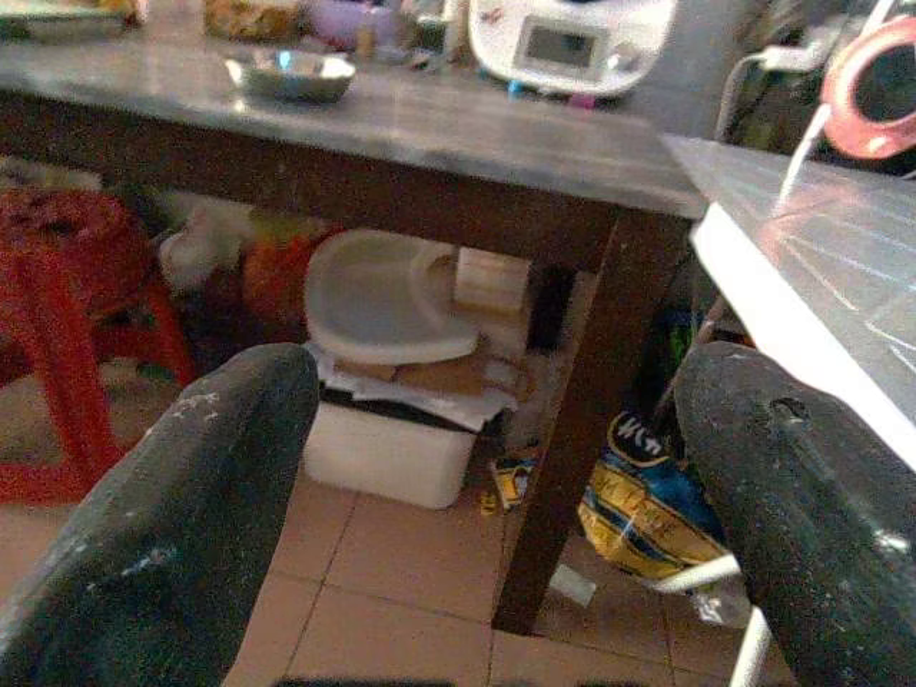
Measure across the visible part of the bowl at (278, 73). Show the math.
Real size ~ 11.3 cm
Edge pixels: (227, 71), (351, 78)
Size in pixels = sqrt((351 - 227)**2 + (78 - 71)**2) = 124 px
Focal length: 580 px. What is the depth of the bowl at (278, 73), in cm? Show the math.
Distance = focal length * real size / size in pixels = 580 * 11.3 / 124 = 52.9 cm
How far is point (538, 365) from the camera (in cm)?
103.3
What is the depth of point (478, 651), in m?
0.817
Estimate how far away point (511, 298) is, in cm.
109.5
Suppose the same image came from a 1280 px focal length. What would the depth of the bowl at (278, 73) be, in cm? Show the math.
Distance = focal length * real size / size in pixels = 1280 * 11.3 / 124 = 116.6 cm
